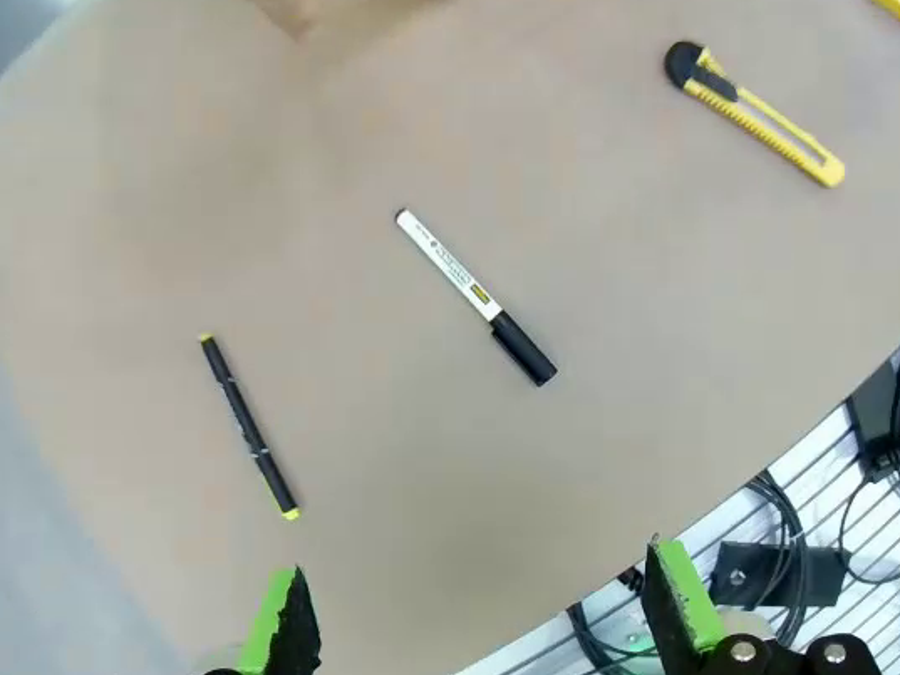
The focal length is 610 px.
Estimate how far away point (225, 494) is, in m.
0.394
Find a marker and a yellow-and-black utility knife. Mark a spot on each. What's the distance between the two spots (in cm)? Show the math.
Marker: pixel (506, 334), depth ≈ 36.0 cm
Yellow-and-black utility knife: pixel (694, 71), depth ≈ 33.4 cm
Difference in the image plane ≈ 21.4 cm
Depth difference = 36.0 − 33.4 = 2.6 cm
Distance = √(difference in the image plane² + depth difference²) = √(21.4² + 2.6²) = 21.6 cm
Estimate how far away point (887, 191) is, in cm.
33.8
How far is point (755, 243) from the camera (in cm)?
35.1
